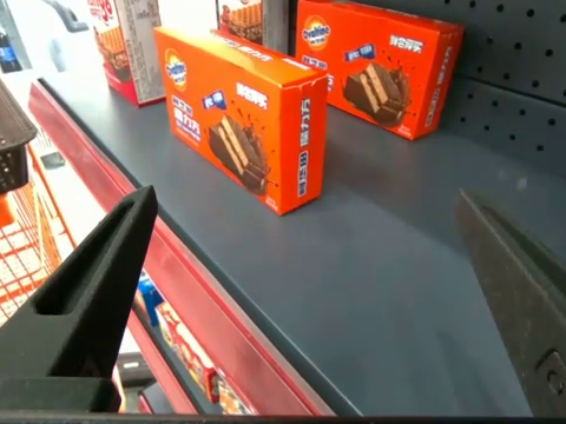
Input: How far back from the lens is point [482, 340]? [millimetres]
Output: 209 mm.
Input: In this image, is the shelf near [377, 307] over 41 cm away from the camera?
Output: Nope.
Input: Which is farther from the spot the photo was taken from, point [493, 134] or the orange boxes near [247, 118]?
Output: Point [493, 134].
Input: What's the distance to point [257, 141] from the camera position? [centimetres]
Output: 26.3 cm.
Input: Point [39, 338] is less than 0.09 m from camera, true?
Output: Yep.
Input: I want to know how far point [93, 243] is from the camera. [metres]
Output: 0.094 m.
